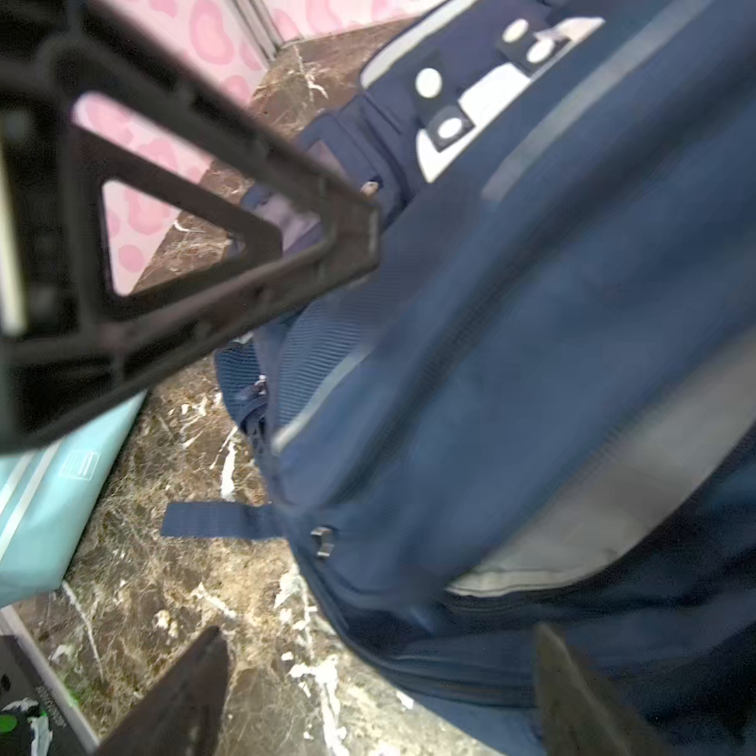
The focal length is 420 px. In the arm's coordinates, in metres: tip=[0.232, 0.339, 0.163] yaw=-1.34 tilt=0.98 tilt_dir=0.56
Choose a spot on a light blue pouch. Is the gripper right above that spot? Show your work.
Light blue pouch: pixel (37, 489)
Spot straight below the gripper: (476, 604)
Error right in the image ≈ -0.360 m
Error up in the image ≈ 0.078 m
Image right, in the arm's axes = (cos(yaw), sin(yaw)) = (cos(-1.34), sin(-1.34)) = (0.229, -0.973)
Image up, in the arm's axes = (-sin(yaw), cos(yaw)) = (0.973, 0.229)
Move = error right × image right + error up × image up = -0.360 × (0.229, -0.973) + 0.078 × (0.973, 0.229) = (-0.007, 0.368) m
New position = tip + move = (0.232, 0.339) + (-0.007, 0.368) = (0.225, 0.707) m
Length of the move = √((-0.007)² + 0.368²) = 0.368 m
Lined up (within 0.02 m)? 0.368 ≥ 0.02, so no
